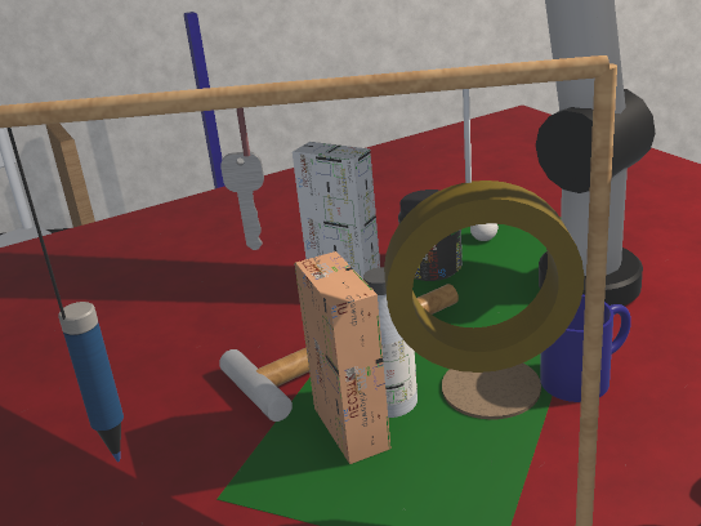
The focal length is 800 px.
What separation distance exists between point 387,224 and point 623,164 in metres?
0.413

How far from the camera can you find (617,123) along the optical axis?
0.833m

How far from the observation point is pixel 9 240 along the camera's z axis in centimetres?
240.0

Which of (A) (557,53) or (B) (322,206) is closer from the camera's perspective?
(A) (557,53)

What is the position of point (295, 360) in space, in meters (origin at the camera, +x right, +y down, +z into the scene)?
(-0.057, 0.102, 0.852)

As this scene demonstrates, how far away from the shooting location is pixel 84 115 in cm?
38.2

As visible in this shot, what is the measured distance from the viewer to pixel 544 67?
37.5 cm

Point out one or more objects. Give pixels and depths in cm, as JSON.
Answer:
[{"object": "marker", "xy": [93, 373], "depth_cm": 45.5}, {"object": "box", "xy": [344, 355], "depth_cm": 68.5}, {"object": "key", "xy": [244, 186], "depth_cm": 40.6}]

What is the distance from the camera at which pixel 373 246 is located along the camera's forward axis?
1009 millimetres

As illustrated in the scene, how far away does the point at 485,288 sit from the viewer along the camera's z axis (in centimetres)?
99.1

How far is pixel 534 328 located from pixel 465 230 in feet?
2.372

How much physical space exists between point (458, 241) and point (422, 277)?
65 mm

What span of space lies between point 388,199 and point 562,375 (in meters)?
0.552

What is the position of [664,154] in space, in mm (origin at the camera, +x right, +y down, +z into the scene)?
(534, -185, 1326)

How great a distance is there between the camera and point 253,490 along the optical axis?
0.723 meters

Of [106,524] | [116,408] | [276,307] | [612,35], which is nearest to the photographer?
[116,408]

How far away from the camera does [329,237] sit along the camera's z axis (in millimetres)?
1006

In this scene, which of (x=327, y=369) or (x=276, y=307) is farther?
(x=276, y=307)
